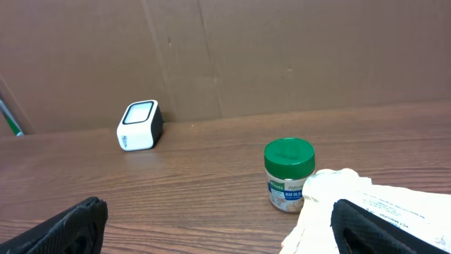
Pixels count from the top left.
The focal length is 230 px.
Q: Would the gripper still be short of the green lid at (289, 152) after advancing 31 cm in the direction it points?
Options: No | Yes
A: No
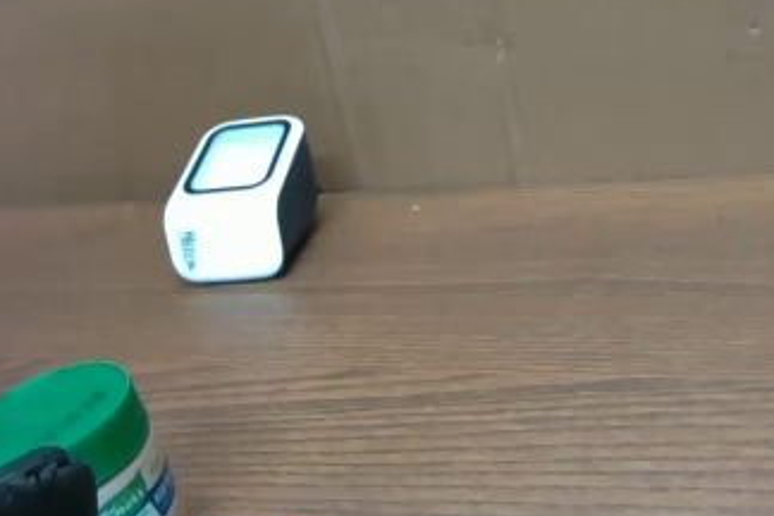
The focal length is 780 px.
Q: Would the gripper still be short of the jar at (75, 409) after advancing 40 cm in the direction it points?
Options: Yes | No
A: No
